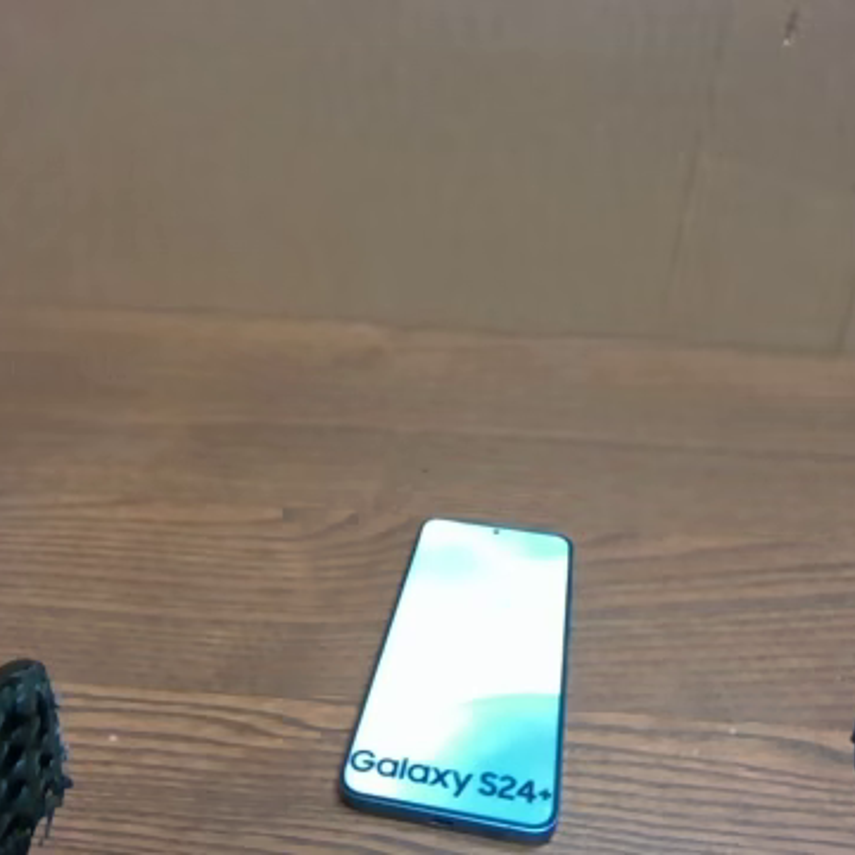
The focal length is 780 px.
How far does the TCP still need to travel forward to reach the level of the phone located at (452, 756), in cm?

12.2 cm

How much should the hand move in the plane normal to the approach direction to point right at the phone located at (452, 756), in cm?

right: 0.6 cm, down: 15.0 cm

